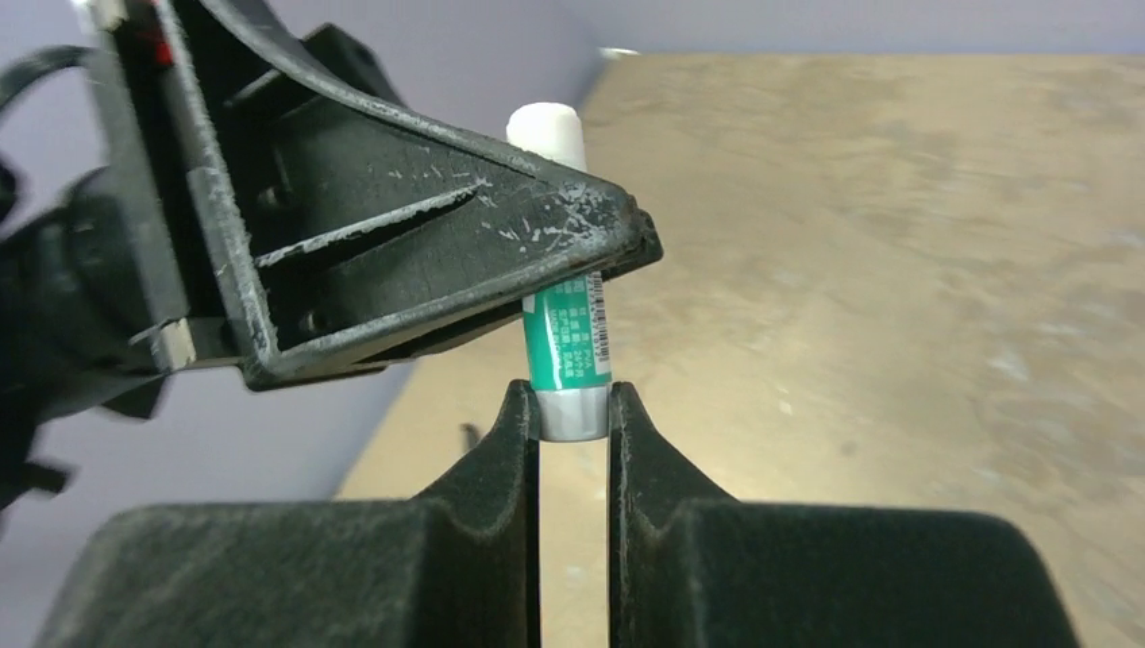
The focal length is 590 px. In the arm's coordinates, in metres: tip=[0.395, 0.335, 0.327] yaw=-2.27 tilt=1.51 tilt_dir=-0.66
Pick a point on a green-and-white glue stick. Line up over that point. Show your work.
Green-and-white glue stick: pixel (566, 330)
Where the gripper would land: (576, 435)
Offset right in the image ≈ 0.018 m
Offset up in the image ≈ 0.007 m
Image right, in the arm's axes = (cos(yaw), sin(yaw)) = (cos(-2.27), sin(-2.27)) = (-0.644, -0.765)
Image up, in the arm's axes = (-sin(yaw), cos(yaw)) = (0.765, -0.644)
Move = offset right × image right + offset up × image up = 0.018 × (-0.644, -0.765) + 0.007 × (0.765, -0.644) = (-0.006, -0.018) m
Goal = tip + move = (0.395, 0.335) + (-0.006, -0.018) = (0.389, 0.317) m
Distance to move = √((-0.006)² + (-0.018)²) = 0.019 m
Lined up before the move (within 0.02 m)? 0.019 < 0.02, so yes
